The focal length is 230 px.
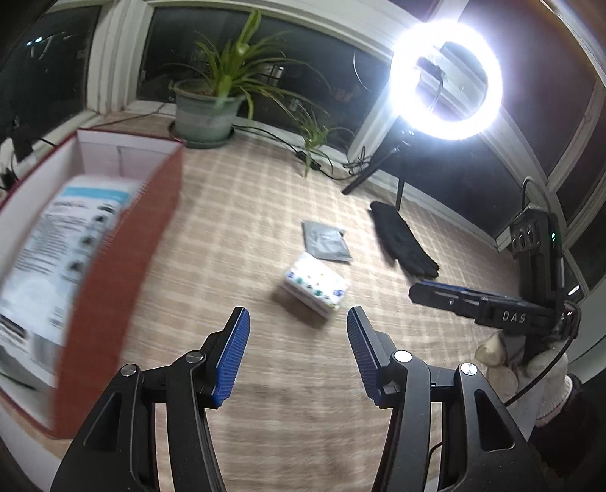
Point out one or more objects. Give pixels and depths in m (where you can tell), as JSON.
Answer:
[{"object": "potted plant", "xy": [206, 110], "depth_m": 0.342}, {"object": "red box", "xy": [114, 261], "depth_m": 0.133}, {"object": "white printed bag", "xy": [64, 235]}, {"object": "lit ring light", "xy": [447, 81]}, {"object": "black fuzzy glove", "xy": [403, 238], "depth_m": 0.436}, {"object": "flat grey pouch", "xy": [327, 247], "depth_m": 0.348}]

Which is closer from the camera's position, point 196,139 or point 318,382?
point 318,382

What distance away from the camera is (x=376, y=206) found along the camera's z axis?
46.8cm

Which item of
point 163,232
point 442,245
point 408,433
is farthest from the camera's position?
point 442,245

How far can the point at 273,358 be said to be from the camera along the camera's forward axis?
0.728 ft

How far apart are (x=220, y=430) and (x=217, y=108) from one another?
0.388 metres

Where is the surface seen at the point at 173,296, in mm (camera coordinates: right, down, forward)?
(-133, 48, 220)

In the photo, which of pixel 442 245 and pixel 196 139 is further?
pixel 442 245

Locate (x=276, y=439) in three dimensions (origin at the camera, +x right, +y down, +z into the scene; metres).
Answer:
(-0.020, 0.177, 0.167)

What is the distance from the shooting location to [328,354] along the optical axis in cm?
24.7

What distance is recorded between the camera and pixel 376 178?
62.2 cm

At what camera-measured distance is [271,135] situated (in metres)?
0.526

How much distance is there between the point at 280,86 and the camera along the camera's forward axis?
1.486ft

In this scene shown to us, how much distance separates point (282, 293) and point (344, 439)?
18.9cm

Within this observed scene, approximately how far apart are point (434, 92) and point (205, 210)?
520 millimetres

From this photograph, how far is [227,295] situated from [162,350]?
0.095 metres

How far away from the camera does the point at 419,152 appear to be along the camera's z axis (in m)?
0.575

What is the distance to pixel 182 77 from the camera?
413mm
